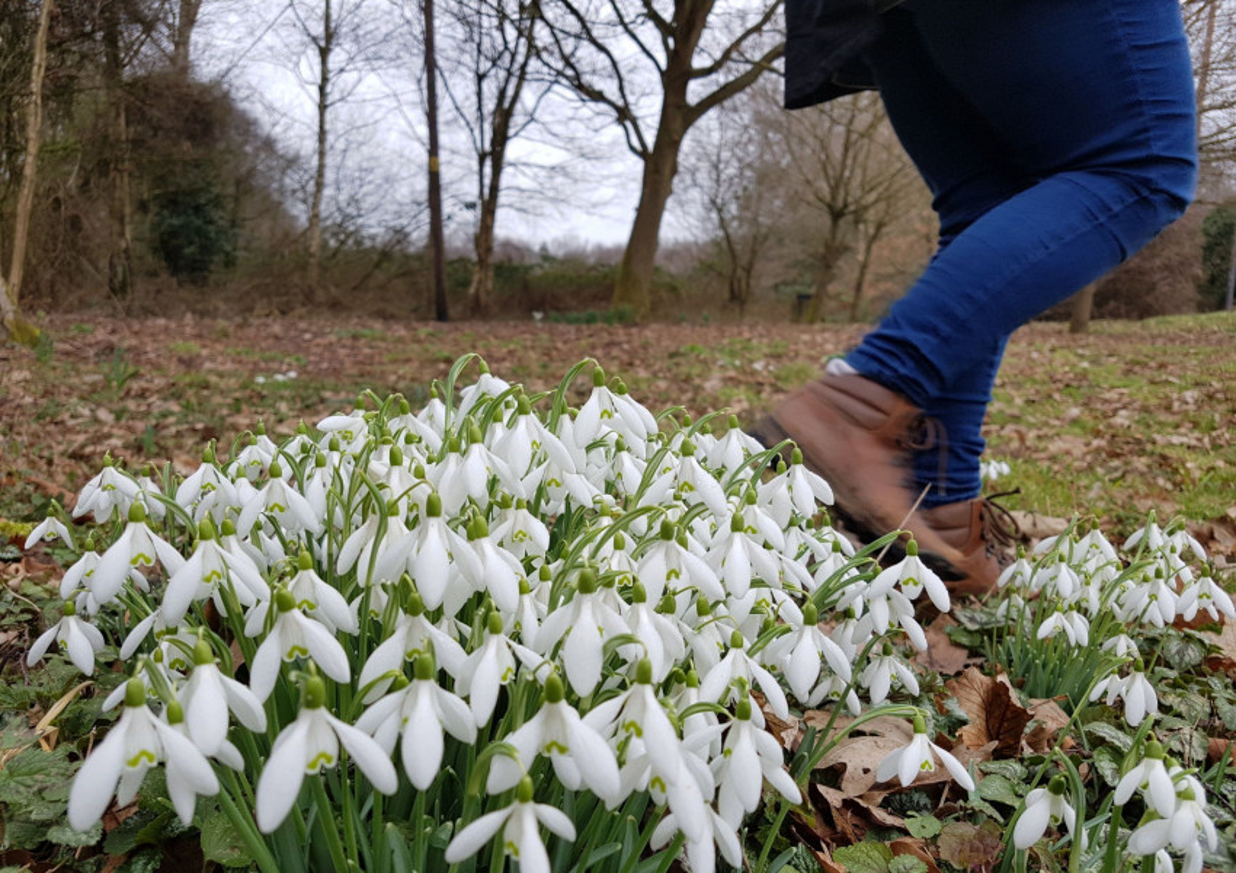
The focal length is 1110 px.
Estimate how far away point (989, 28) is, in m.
1.075
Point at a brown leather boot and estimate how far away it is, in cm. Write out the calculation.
Position in the image: (863, 456)
Endpoints: (804, 386), (960, 576)
Apparent size = sqrt((960 - 804)^2 + (576 - 386)^2) = 246 px
Physical size: about 25.0 cm
Distance from the camera = focal length * physical size / apparent size = 1110 * 25.0 / 246 = 112.8 cm
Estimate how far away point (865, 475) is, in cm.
111.3
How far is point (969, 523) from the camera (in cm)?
120.8
